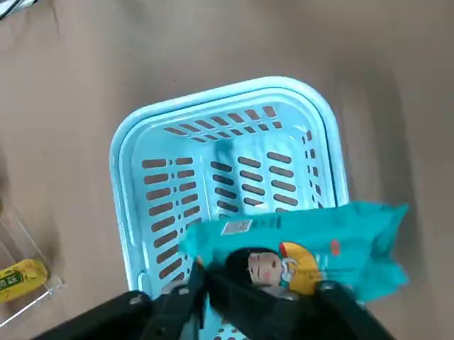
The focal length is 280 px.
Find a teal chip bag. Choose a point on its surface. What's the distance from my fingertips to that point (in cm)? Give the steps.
Where the fingertips would meet: at (212, 267), depth ≈ 15.6 cm
Teal chip bag: at (292, 249), depth ≈ 12.0 cm
Ahead = object depth - fingertip depth = 12.0 - 15.6 = -3.6 cm
Right of the fingertips ≈ 3.7 cm
Down from the fingertips ≈ -2.0 cm
Straight-line distance = √(ahead² + right² + down²) = √((-3.6)² + 3.7² + (-2.0)²) = 5.5 cm
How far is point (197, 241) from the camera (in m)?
0.14
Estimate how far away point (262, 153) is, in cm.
42.1
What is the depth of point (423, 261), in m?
0.38
